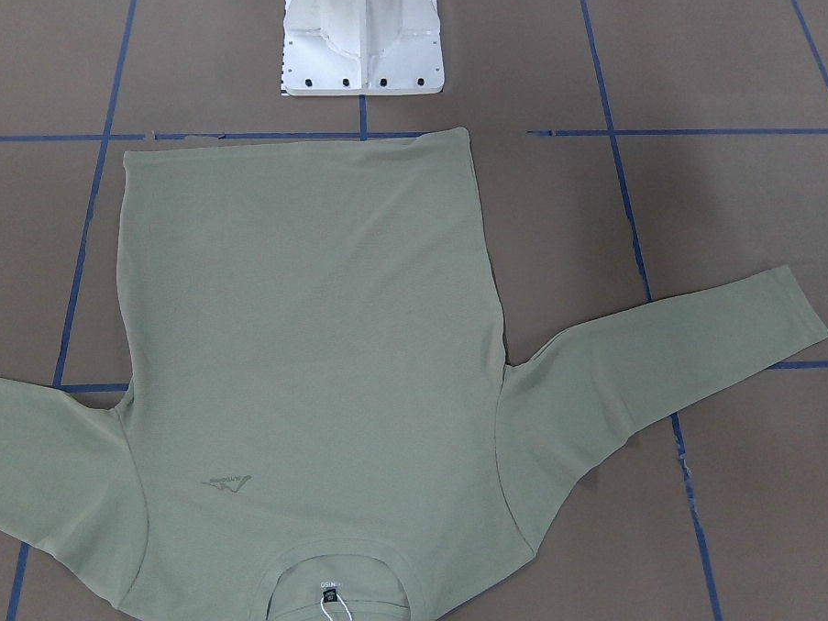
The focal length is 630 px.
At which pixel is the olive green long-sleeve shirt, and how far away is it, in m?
(323, 398), 0.814 m
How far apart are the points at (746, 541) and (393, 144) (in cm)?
71.9
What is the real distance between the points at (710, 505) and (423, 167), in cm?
60.6
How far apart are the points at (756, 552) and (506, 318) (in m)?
0.412
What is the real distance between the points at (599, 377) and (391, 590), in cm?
37.3
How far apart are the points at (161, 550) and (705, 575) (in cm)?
63.7
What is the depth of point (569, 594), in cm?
73.5
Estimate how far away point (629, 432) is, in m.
0.808
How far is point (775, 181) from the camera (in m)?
1.002
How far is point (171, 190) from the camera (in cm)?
93.4
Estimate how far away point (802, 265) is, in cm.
93.1
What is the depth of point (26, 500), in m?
0.749
